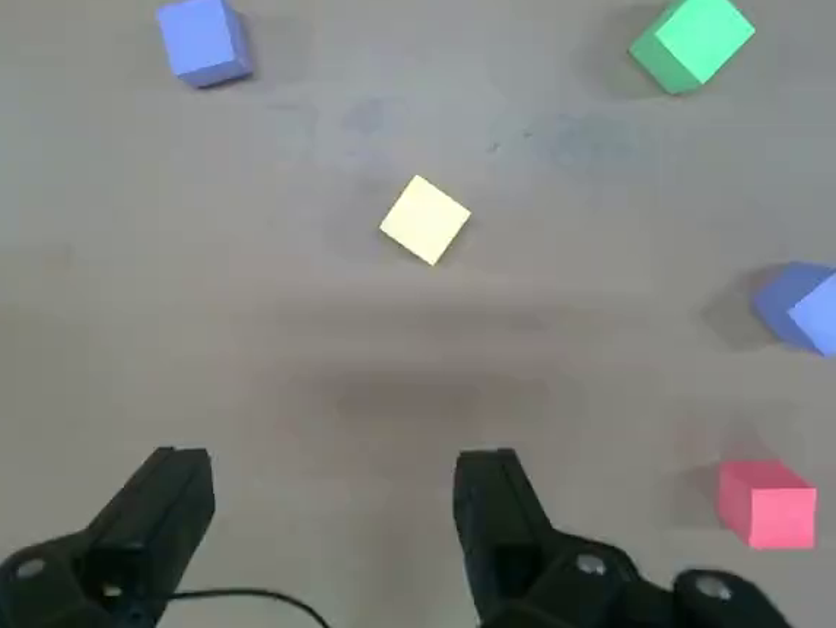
width across the yellow cube @ (x=425, y=218):
6.0 centimeters
